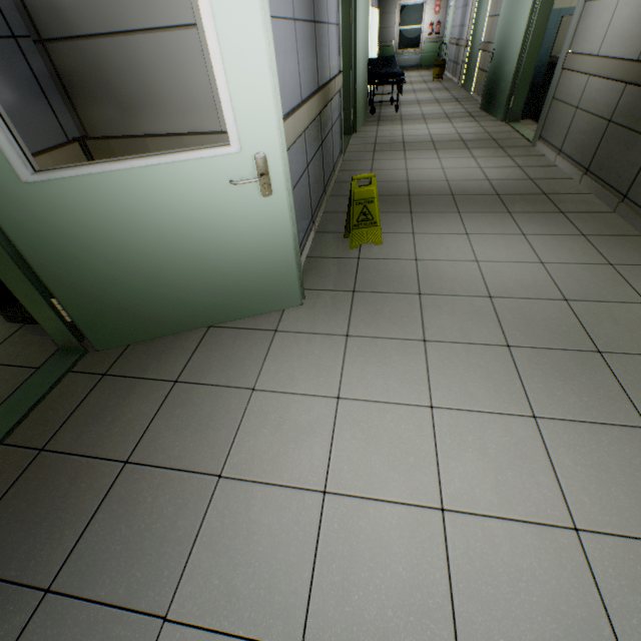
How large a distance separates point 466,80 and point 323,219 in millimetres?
9746

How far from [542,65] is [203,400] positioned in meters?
8.06

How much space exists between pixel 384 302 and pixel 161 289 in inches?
59.9

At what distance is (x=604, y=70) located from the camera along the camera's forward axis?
3443 millimetres

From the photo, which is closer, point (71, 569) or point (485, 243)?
point (71, 569)

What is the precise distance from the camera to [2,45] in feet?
5.32

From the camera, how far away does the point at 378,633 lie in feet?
3.54

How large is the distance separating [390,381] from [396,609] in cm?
100

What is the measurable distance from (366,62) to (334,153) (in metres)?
3.74

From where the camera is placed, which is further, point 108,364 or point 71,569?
point 108,364

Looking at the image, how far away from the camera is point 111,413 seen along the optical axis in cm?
182

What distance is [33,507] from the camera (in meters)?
1.46

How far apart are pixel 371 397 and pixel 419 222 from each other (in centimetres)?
225

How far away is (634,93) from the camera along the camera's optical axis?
3062 millimetres

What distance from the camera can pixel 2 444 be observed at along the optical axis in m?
1.72

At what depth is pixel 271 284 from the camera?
7.24ft

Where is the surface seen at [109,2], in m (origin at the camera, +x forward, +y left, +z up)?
(1.60, 1.05, 1.58)

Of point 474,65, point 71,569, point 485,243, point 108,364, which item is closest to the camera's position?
point 71,569

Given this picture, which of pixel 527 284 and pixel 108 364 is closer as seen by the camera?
pixel 108 364

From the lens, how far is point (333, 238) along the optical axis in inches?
126

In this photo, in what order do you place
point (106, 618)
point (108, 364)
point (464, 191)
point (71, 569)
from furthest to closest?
point (464, 191), point (108, 364), point (71, 569), point (106, 618)

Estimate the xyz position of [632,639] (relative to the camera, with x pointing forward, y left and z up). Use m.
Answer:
(1.03, -1.00, -1.02)

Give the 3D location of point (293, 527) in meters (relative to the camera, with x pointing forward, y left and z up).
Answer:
(1.33, 0.11, -0.86)
